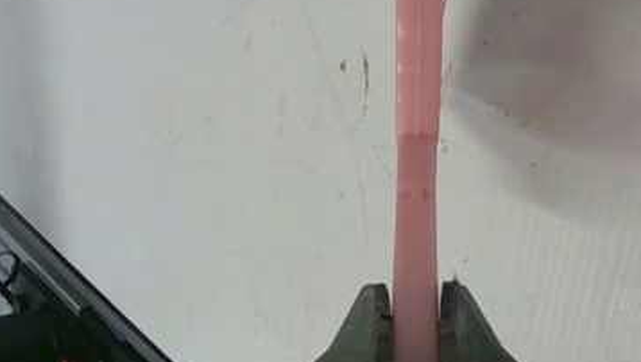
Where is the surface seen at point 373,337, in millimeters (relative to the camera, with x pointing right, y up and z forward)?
(8, -23, 111)

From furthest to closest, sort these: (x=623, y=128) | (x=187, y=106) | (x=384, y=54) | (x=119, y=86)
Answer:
1. (x=119, y=86)
2. (x=187, y=106)
3. (x=384, y=54)
4. (x=623, y=128)

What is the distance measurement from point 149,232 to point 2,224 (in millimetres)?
310

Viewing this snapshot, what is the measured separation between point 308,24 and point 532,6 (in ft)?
0.435

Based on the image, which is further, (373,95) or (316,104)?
(316,104)

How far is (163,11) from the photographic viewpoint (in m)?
0.487

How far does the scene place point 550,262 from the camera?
10.92 inches

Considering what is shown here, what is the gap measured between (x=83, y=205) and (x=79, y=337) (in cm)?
12.0

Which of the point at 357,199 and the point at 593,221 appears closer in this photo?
the point at 593,221

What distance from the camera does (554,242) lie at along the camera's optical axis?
10.84 inches

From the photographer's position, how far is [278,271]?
42.1 centimetres

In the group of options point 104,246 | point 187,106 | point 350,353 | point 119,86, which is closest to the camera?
point 350,353

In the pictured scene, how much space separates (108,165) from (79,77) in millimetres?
73

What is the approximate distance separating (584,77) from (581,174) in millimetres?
34

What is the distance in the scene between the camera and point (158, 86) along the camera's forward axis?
504 millimetres

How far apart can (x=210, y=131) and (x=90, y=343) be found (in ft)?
0.905

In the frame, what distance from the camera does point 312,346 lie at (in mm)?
404

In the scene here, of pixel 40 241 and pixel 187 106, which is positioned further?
pixel 40 241

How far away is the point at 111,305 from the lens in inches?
24.21

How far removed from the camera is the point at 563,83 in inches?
10.45

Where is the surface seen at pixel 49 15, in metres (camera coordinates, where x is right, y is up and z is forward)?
(-0.206, 0.127, 0.634)

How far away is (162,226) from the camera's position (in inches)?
20.65

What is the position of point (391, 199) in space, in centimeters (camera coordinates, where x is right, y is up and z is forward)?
(3.2, -0.9, 34.4)
